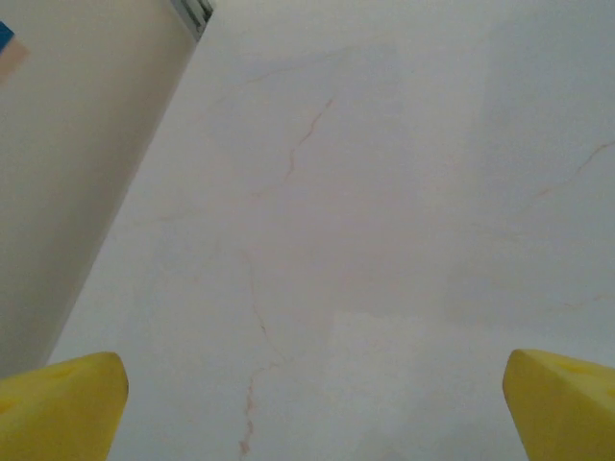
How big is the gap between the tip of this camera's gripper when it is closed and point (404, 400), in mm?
142

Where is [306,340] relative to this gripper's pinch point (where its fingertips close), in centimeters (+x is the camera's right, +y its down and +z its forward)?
(-0.3, 3.8, 15.4)

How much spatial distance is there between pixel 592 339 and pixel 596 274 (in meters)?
0.04

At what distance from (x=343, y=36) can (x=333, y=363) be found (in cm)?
32.4

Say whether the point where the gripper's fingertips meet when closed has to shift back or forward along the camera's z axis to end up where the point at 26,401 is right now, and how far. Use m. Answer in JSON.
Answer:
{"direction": "back", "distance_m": 0.025}

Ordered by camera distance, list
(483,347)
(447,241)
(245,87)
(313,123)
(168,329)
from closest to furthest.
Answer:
(483,347)
(447,241)
(168,329)
(313,123)
(245,87)

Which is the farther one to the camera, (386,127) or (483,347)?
(386,127)

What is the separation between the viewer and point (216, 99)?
1.359 ft

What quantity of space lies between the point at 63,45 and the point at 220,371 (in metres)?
0.37

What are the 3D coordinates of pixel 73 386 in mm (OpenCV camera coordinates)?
(-47, 32, 76)

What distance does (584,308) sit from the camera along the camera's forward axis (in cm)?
20.2

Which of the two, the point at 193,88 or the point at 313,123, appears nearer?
the point at 313,123

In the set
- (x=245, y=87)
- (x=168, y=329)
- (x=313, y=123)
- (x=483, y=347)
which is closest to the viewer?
(x=483, y=347)

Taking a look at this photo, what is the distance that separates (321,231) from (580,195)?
16.9 cm

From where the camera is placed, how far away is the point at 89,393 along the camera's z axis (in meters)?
0.08

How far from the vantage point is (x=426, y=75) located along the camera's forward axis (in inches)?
12.78

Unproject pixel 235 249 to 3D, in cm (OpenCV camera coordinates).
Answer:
(-5.8, 1.6, 30.5)

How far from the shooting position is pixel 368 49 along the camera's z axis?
367 mm

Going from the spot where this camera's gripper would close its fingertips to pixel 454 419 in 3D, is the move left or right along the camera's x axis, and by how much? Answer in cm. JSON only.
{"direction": "right", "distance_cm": 7.6}

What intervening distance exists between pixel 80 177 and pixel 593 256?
45.3cm

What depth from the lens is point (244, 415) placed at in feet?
0.78

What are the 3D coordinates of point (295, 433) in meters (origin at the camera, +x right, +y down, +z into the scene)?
(-0.007, 0.121, 0.222)

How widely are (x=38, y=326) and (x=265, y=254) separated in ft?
0.81

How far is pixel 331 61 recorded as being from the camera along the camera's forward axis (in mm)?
378

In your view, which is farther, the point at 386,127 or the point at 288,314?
the point at 386,127

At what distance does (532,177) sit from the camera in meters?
0.25

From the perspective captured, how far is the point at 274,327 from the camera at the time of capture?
26.0 centimetres
